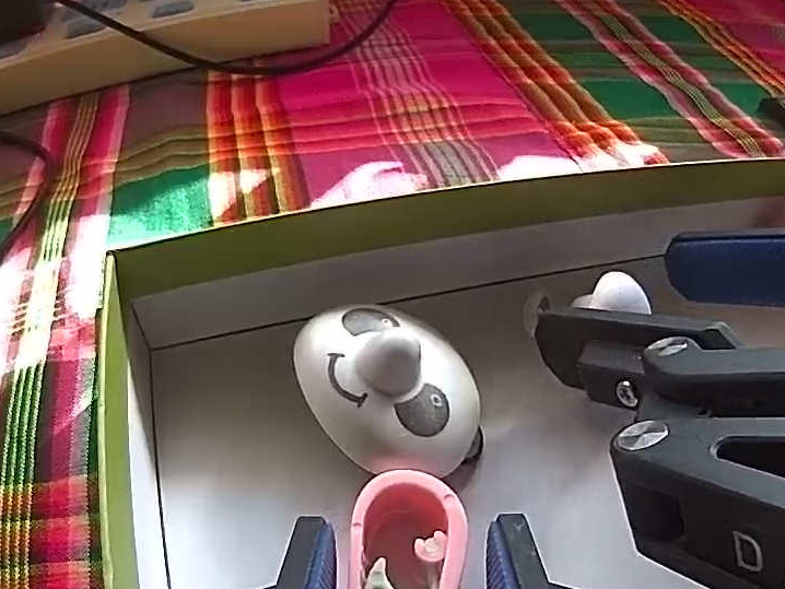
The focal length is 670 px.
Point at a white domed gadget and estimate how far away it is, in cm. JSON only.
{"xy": [393, 393], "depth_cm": 13.5}
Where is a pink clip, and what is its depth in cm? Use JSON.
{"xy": [410, 527], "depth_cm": 12.5}
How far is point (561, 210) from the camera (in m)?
0.17
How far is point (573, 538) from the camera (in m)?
0.14
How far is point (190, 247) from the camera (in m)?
0.14
